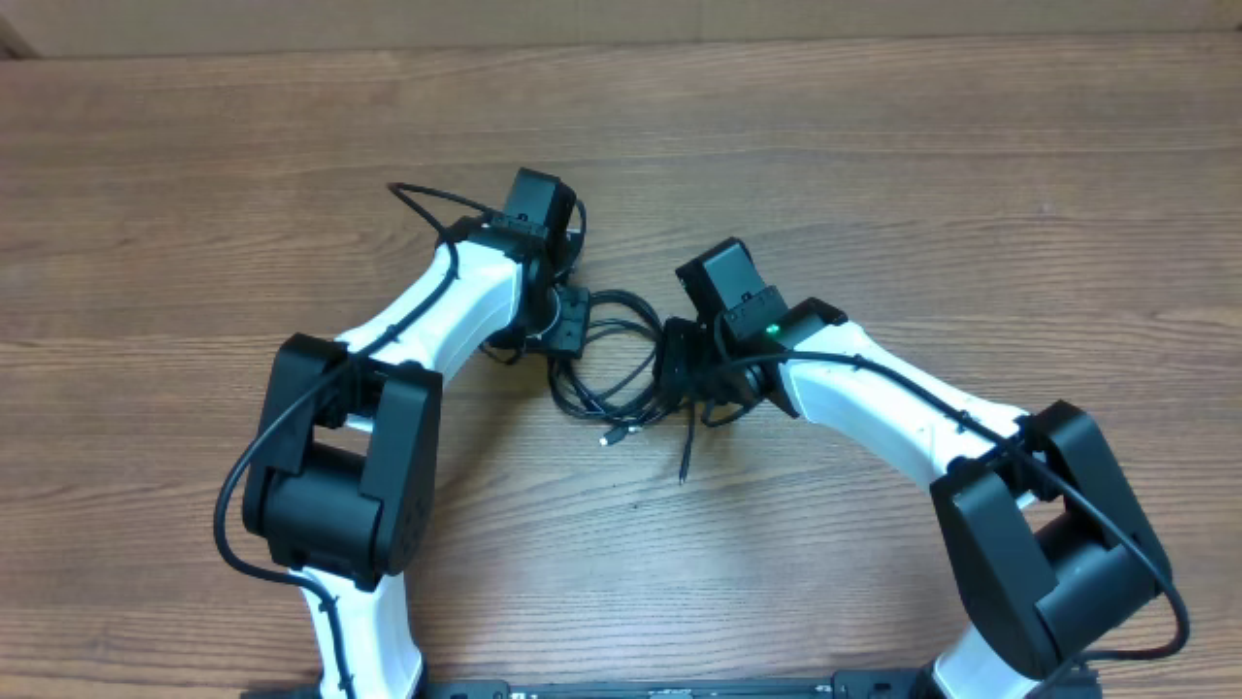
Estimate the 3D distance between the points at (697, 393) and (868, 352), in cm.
24.2
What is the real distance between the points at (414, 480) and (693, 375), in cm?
35.4
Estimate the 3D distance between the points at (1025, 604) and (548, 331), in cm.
49.2
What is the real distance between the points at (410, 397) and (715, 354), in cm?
33.9
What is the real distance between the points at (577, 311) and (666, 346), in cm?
10.1
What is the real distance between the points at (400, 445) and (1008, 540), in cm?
32.5
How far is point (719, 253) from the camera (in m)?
0.698
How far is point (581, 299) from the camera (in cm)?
85.4
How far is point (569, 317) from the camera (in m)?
0.851
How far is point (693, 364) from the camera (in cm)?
79.6
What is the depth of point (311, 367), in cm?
49.5
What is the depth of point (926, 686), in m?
0.705
